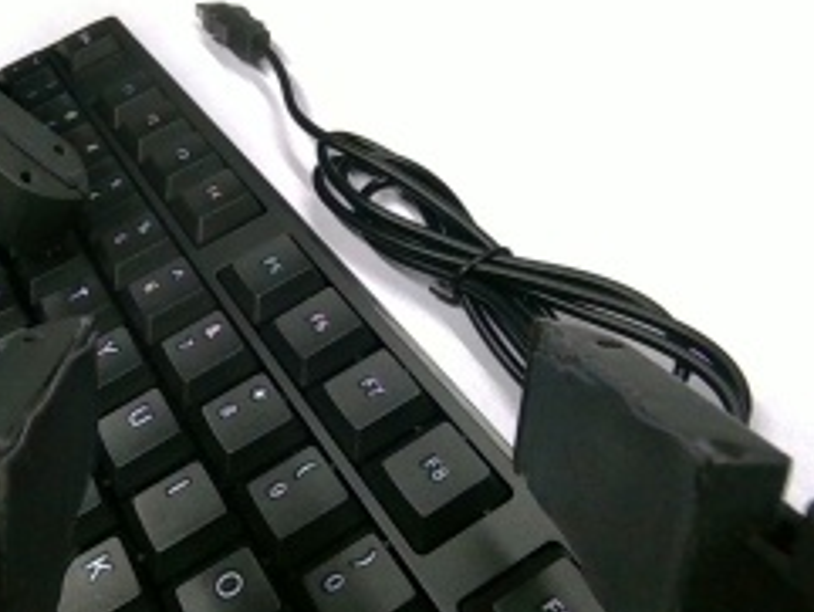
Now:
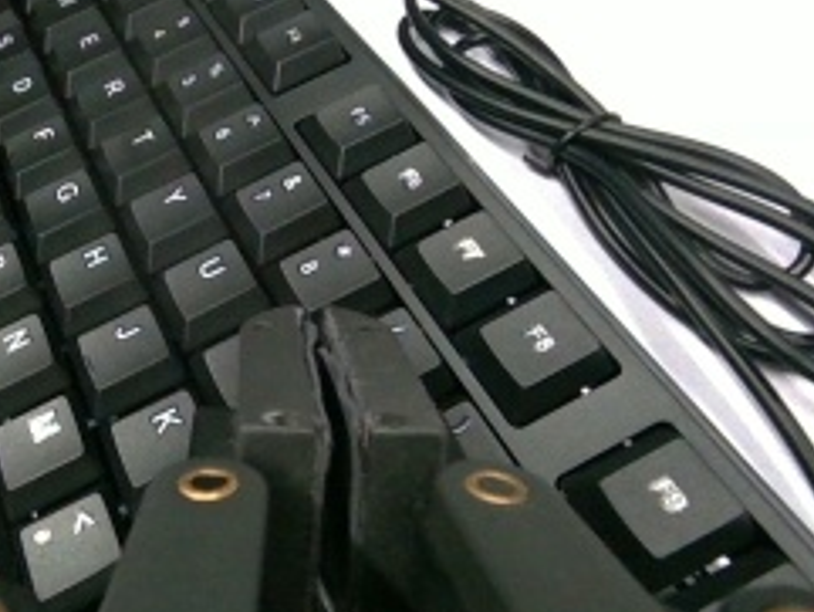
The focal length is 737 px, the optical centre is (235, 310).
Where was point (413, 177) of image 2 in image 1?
[321, 321]
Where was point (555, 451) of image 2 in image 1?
[456, 575]
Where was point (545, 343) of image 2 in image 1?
[440, 472]
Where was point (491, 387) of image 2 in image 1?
[395, 516]
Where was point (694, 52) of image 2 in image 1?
[576, 184]
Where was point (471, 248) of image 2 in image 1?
[373, 385]
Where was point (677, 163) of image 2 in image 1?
[563, 292]
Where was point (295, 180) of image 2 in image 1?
[215, 329]
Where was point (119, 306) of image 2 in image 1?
hidden
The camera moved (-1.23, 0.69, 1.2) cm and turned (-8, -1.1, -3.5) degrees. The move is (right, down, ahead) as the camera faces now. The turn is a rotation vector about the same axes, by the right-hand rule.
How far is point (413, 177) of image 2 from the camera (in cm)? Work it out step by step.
Match in image 1: (321, 321)
Lens distortion: small
Without the rotation = (321, 321) rotated by (8, 1.1, 3.5) degrees = (338, 223)
Disparity in x = 338 - 413 = -75 px
Pixels from centre = 338 - 235 = 103 px
Depth = (focal length × move right - pixels from centre × move ahead) / disparity = (737 × (-1.23) - 103 × 1.2) / (-75) = (-906.51 - 123.6) / (-75) = -1030.11 / (-75) = 13.7 cm
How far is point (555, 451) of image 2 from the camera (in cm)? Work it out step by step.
Match in image 1: (456, 575)
Lens distortion: small
Without the rotation = (456, 575) rotated by (8, 1.1, 3.5) degrees = (449, 478)
Disparity in x = 449 - 555 = -106 px
Pixels from centre = 449 - 235 = 214 px
Depth = (focal length × move right - pixels from centre × move ahead) / disparity = (737 × (-1.23) - 214 × 1.2) / (-106) = (-906.51 - 256.8) / (-106) = -1163.31 / (-106) = 11.0 cm
